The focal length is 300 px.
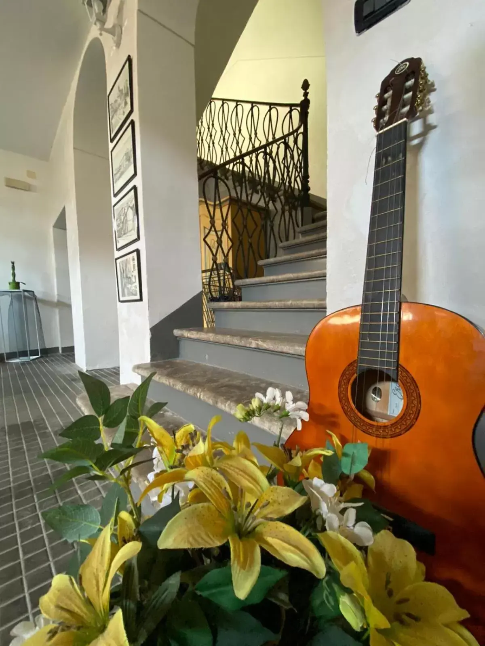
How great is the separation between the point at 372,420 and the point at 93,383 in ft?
1.74

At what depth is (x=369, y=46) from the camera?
2.57ft

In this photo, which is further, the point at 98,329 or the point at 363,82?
the point at 98,329

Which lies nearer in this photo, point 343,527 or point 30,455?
point 343,527

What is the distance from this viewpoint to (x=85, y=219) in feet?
10.8

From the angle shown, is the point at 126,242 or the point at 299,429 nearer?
the point at 299,429

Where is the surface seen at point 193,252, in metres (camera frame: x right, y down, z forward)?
(-0.29, -0.41, 1.76)

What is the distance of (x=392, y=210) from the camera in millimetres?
645

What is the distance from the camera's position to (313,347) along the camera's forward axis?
2.27 ft

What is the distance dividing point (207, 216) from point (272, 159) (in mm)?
1363

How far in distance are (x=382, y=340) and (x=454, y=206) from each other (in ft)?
1.20

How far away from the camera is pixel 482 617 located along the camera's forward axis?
0.42 m

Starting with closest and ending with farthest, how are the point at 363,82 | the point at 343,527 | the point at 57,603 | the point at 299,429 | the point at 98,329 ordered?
1. the point at 57,603
2. the point at 343,527
3. the point at 299,429
4. the point at 363,82
5. the point at 98,329

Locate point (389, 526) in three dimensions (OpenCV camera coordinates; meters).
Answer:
(0.16, 0.22, 0.32)

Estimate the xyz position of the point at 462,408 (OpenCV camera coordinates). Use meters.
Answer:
(0.35, 0.14, 0.48)

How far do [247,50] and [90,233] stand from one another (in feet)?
11.1

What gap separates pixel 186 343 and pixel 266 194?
1986mm

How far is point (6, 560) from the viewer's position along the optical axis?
0.92m

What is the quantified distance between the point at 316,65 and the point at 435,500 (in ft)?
17.7

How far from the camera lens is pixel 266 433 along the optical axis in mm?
937

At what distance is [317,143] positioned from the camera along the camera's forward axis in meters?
4.19

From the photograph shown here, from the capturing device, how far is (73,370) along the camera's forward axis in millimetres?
3486

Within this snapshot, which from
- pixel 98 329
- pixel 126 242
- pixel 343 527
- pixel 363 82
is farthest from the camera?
pixel 98 329
